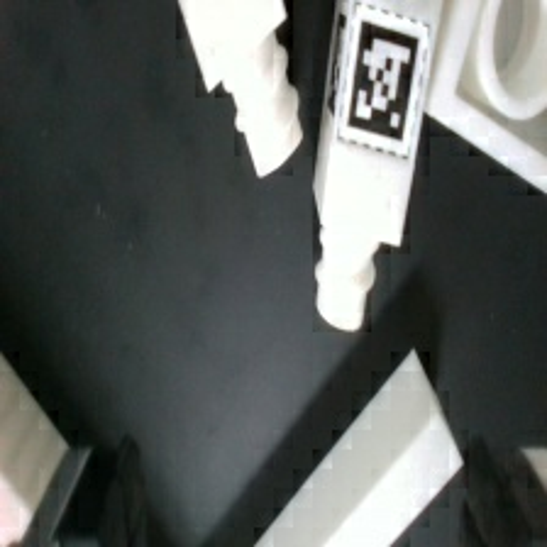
Input: Locate a white strip with one point. Write 'can't see it' for anything that's not in the picture.
Output: (404, 452)
Input: I want to know how far the point at (321, 518) is from the camera. Use cm. Digits only.
Output: 18.1
Input: distance the point at (272, 345) and the point at (194, 311)
Use cm. Digits only.
Output: 3.9
